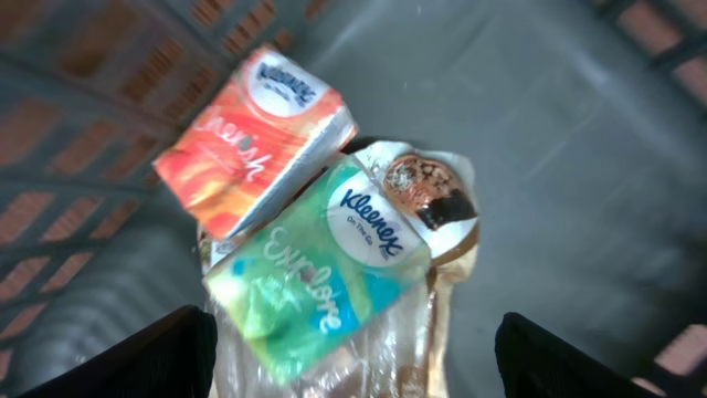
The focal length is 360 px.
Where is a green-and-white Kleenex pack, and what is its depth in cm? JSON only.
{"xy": [325, 266], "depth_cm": 13.0}
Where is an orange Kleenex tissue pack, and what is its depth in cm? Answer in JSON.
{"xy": [276, 123], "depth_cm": 14.9}
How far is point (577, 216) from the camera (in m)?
0.188
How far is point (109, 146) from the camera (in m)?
0.133
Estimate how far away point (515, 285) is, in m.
0.190
